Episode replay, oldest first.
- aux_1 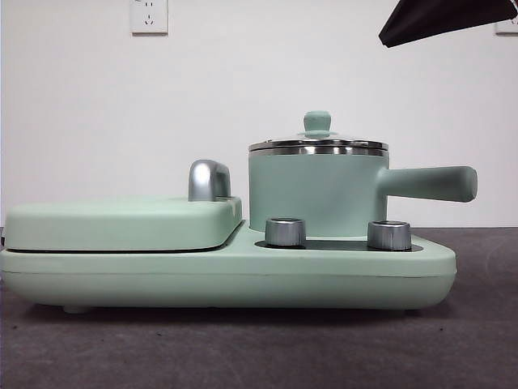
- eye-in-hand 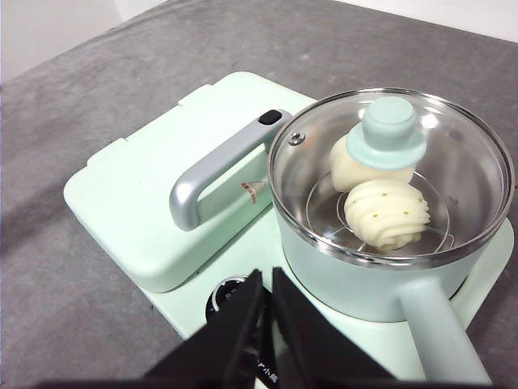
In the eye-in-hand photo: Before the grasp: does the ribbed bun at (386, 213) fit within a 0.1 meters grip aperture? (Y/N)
Y
